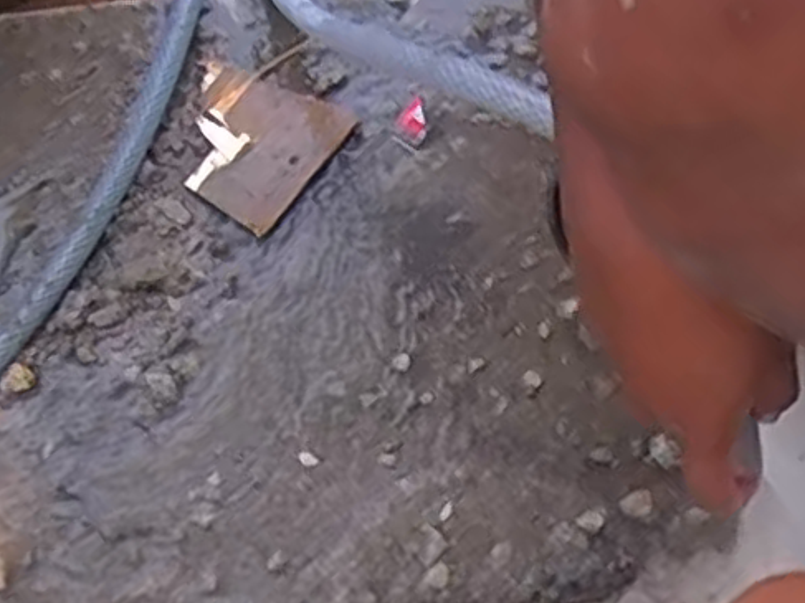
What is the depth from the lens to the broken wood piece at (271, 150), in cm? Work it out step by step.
Edges: (202, 65), (358, 123)
Actual span across the line of sight ≈ 11.0 cm
Span in pixels = √((358 - 202)² + (123 - 65)²) = 166 px
Focal length ≈ 960 px
Distance = focal length × actual span / span in pixels = 960 × 11.0 / 166 = 63.6 cm
